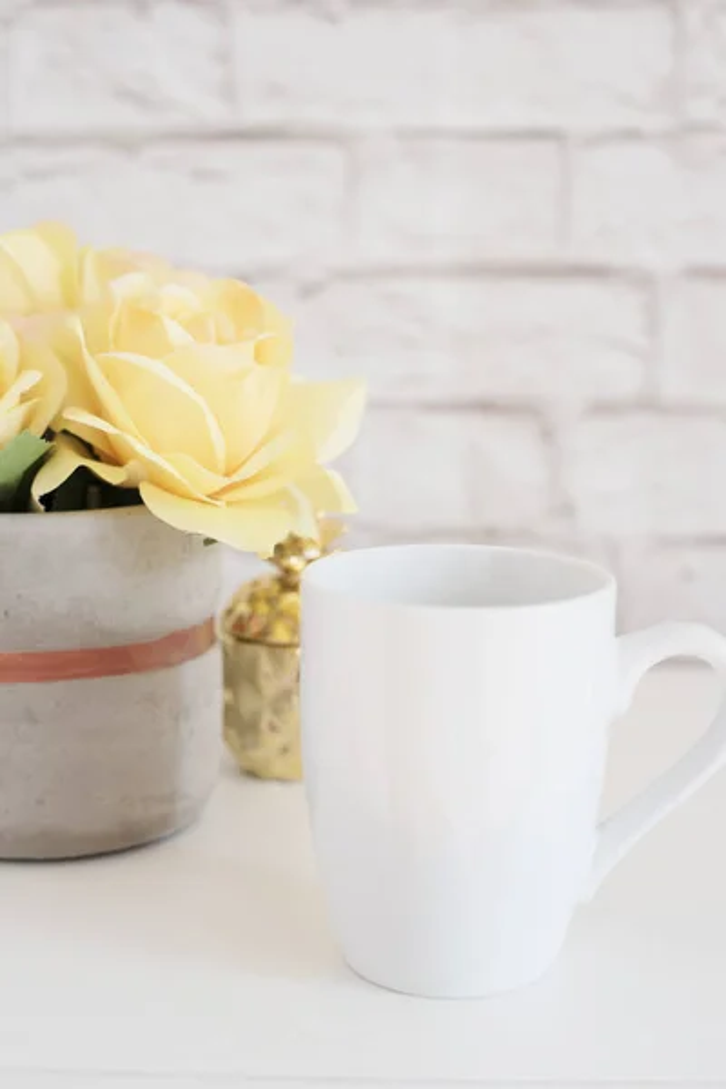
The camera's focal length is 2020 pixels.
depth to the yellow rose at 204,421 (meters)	0.592
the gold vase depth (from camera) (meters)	0.697
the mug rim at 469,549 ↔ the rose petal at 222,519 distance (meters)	0.073
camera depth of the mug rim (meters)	0.593
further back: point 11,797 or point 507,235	point 507,235
